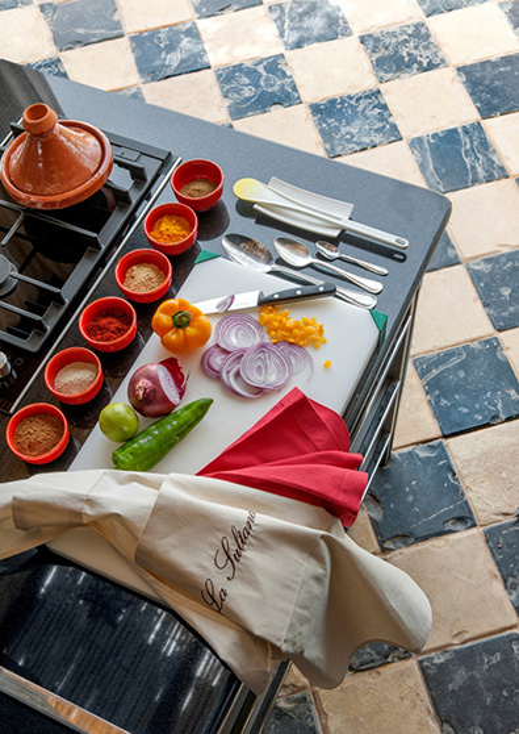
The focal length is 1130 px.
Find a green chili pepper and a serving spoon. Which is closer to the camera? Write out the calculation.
Green chili pepper: at (159, 437), depth ≈ 156.2 cm
Serving spoon: at (292, 205), depth ≈ 177.4 cm
Compare the depths: 156.2 < 177.4
Closer to the camera: green chili pepper
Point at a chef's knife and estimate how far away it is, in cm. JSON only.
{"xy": [266, 300], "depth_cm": 168.1}
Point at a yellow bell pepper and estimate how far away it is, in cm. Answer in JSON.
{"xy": [180, 325], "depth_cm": 163.4}
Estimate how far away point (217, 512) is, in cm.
143.1
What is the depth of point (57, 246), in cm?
173.9
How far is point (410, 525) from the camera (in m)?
2.283
